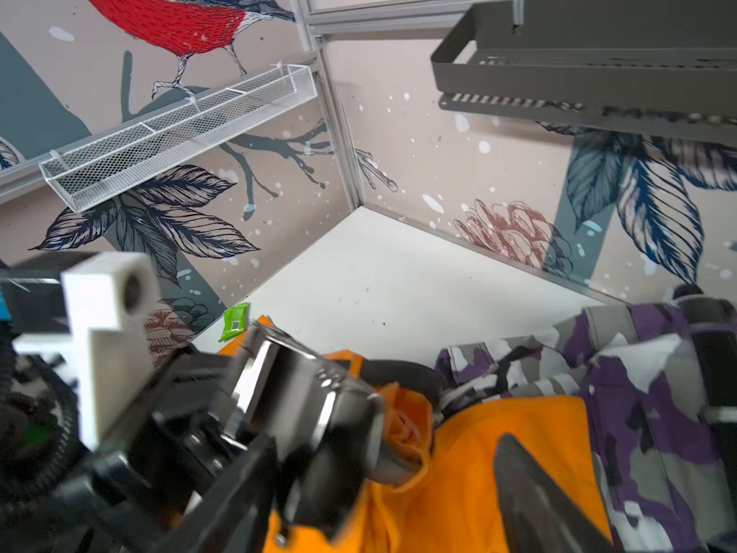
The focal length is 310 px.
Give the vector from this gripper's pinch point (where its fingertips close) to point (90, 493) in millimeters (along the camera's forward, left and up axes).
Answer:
(50, 129, -39)

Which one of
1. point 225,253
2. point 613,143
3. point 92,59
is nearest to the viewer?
point 613,143

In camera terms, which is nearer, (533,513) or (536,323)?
(533,513)

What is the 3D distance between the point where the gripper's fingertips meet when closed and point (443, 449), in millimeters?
329

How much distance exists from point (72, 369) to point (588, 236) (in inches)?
26.31

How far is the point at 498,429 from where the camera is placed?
0.362m

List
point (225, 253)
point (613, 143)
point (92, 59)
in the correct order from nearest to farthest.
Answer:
point (613, 143) < point (92, 59) < point (225, 253)

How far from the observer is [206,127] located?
1.894 feet

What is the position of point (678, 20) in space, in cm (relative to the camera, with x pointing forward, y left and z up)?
(29.2, -31.4, 24.2)

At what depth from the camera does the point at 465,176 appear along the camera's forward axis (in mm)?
654

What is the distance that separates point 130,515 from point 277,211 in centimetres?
71.1

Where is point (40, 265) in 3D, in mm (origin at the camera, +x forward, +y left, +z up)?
(142, 141, 5)

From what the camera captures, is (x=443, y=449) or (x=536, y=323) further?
(x=536, y=323)

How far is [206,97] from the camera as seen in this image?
584 millimetres

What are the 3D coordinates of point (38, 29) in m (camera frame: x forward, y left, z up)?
(0.452, 0.454, 0.318)

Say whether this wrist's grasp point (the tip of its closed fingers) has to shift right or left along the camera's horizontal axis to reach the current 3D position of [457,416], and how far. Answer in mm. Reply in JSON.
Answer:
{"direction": "right", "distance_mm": 107}

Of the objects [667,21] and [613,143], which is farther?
[613,143]

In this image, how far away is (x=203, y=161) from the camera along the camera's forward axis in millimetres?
651

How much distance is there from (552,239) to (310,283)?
52.3 cm

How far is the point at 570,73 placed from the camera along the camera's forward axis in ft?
0.936

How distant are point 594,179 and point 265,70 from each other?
0.660 metres

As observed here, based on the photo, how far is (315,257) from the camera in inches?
31.25

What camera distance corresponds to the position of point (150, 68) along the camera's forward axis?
0.543 metres

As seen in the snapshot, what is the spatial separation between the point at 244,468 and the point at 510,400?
374 millimetres

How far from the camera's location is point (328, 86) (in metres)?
0.762

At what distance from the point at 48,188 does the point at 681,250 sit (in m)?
0.989

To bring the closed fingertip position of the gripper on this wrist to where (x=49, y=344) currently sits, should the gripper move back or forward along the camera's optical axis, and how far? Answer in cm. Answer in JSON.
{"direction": "forward", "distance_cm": 5.3}
